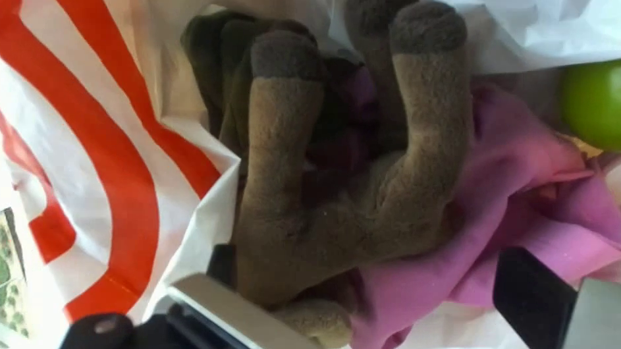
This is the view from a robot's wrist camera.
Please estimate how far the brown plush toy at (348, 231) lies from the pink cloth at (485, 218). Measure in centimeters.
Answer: Roughly 7.0 centimeters.
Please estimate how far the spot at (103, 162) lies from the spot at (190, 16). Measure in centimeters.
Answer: Roughly 7.9 centimeters.
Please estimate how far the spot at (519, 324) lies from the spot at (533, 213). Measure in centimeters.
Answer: Roughly 11.5 centimeters.
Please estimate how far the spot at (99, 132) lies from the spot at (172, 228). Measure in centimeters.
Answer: Roughly 5.1 centimeters.
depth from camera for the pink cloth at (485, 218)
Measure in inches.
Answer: Maybe 8.3 inches.
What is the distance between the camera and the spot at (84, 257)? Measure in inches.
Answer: Roughly 8.7 inches.
